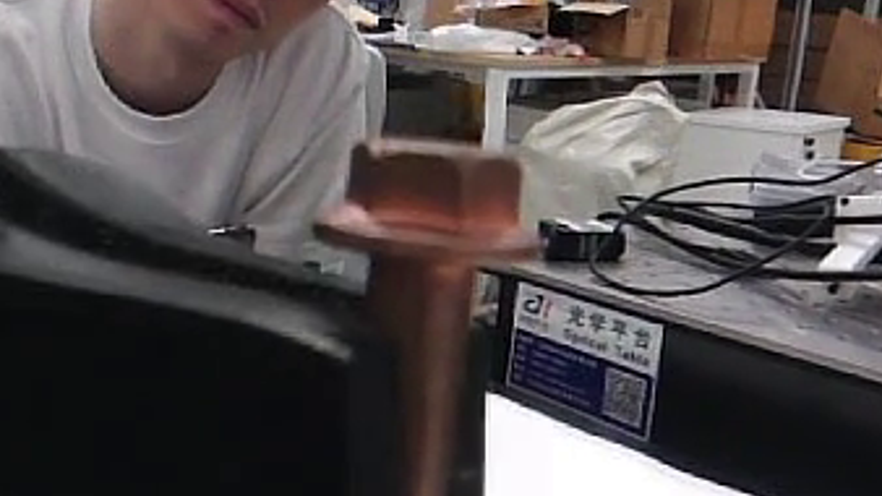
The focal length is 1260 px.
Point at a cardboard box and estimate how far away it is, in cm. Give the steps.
Location: (619, 24)
Endpoints: (559, 11), (671, 18)
Apparent size = √((671 − 559)² + (18 − 11)²) = 112 px
True size ≈ 23.9 cm
Depth = focal length × true size / apparent size = 1260 × 23.9 / 112 = 268.9 cm
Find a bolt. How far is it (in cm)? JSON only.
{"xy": [429, 207], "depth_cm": 10.5}
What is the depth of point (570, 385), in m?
0.741
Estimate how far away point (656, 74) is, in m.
2.821
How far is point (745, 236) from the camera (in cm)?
77.4
